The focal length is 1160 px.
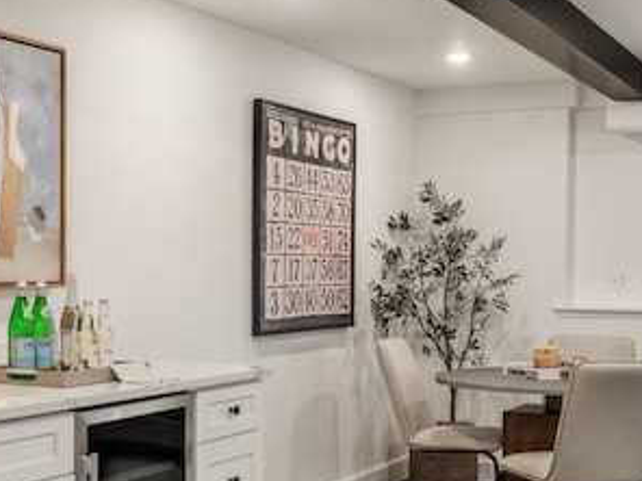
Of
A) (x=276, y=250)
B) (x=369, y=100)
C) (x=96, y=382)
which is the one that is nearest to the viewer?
(x=96, y=382)

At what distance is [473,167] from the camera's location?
6817 mm

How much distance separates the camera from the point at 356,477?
19.8 feet

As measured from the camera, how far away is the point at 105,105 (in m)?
4.12

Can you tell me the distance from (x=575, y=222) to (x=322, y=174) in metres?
1.77

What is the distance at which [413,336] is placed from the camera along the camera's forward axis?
22.1 feet

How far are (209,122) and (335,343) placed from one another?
1.55m

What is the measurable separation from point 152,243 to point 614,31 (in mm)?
2427

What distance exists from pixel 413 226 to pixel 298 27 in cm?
201

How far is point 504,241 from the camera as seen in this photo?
670cm

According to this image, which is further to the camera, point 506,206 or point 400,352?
point 506,206

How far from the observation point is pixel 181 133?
4578 millimetres

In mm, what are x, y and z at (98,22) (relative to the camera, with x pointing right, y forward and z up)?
(-791, 4100, 776)

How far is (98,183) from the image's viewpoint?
4.07m

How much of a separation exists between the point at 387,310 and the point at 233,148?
1679mm

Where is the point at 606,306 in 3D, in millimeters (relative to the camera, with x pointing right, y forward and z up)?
(1540, 6522, -367)

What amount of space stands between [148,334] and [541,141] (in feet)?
10.3

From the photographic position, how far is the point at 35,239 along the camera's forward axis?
3.68 metres

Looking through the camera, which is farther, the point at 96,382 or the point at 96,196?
the point at 96,196

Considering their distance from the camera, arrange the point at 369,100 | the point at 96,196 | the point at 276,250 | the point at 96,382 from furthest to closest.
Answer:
the point at 369,100 > the point at 276,250 > the point at 96,196 > the point at 96,382

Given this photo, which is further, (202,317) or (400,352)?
(400,352)

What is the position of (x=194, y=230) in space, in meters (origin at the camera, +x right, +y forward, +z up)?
(-0.51, 4.64, 0.04)

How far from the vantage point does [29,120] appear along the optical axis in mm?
3660
